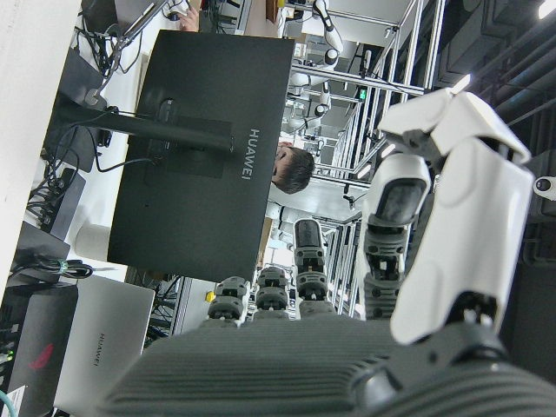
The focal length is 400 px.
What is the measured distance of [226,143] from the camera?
2.560ft

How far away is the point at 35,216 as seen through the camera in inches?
29.87

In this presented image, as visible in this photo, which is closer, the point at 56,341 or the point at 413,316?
the point at 413,316

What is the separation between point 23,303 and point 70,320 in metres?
0.19

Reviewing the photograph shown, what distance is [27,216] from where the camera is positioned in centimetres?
73.8

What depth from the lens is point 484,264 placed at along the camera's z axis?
0.15 meters

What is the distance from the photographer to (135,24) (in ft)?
2.63

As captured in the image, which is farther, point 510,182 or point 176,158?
point 176,158

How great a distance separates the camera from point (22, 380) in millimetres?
734

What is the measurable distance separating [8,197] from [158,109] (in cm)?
38.7

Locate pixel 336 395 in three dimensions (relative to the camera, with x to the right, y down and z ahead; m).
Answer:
(0.023, 0.072, 0.158)

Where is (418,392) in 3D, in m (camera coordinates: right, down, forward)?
(0.050, 0.065, 0.145)

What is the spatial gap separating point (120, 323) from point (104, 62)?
23.18 inches

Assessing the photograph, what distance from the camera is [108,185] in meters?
1.03

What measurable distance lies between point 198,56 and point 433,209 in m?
0.81

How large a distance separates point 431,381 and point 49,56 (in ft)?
2.15

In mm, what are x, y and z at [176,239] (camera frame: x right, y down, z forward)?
(-214, 58, 842)

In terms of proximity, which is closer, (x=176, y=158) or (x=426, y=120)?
(x=426, y=120)

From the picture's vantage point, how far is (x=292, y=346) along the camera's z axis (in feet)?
0.61

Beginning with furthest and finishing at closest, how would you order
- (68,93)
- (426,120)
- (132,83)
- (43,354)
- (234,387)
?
(132,83) > (43,354) > (68,93) > (426,120) > (234,387)

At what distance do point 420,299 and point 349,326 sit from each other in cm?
5.0

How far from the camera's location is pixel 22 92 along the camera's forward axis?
545 mm

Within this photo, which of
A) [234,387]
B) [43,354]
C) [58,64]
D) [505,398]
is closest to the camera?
[505,398]
